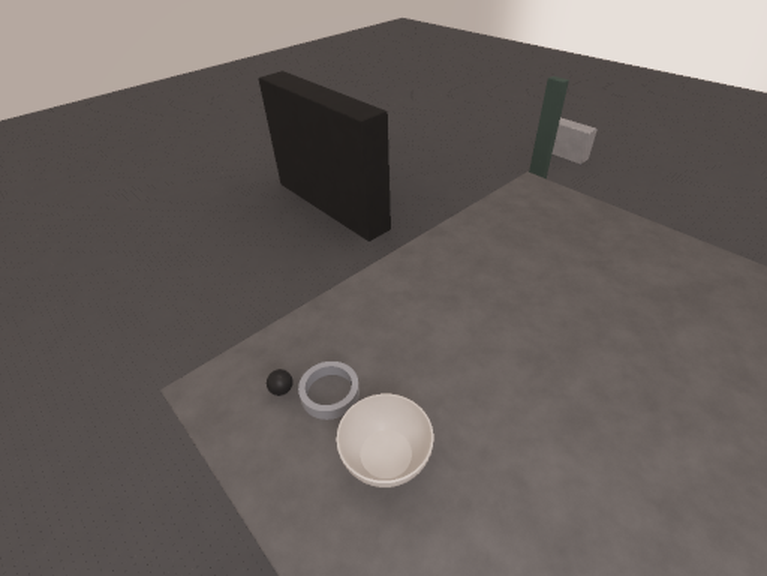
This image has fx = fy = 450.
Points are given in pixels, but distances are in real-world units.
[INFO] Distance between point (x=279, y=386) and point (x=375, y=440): 18 cm
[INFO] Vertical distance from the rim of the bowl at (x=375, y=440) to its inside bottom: 5 cm
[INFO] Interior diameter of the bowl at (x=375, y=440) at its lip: 13 cm
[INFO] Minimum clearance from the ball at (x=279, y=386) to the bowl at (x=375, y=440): 12 cm
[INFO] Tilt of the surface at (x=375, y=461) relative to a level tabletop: 0 degrees
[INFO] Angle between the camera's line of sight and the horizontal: 42 degrees
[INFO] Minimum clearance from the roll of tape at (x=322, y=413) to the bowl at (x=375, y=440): 3 cm
